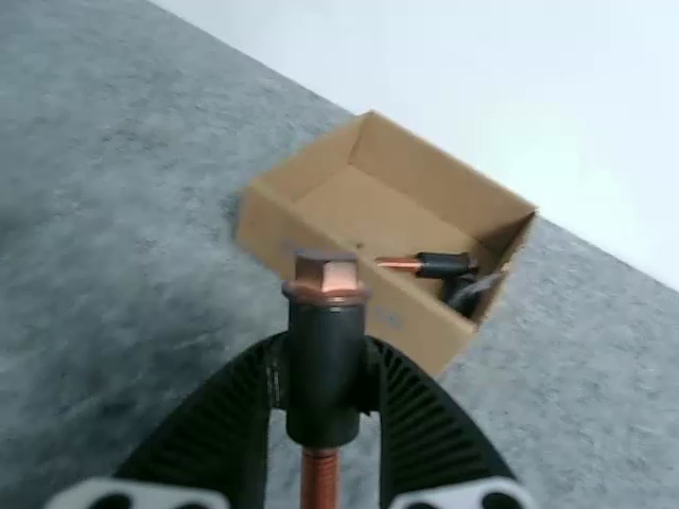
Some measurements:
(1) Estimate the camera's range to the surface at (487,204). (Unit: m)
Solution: Maybe 0.363 m.
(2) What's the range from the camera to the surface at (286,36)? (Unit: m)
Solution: Maybe 0.471 m.
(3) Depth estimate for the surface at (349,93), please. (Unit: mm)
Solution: About 472 mm from the camera.
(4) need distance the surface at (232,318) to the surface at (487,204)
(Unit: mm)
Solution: Looks like 208 mm.
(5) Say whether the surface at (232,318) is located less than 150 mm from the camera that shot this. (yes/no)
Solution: No.
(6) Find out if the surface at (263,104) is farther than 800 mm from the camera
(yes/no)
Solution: No.
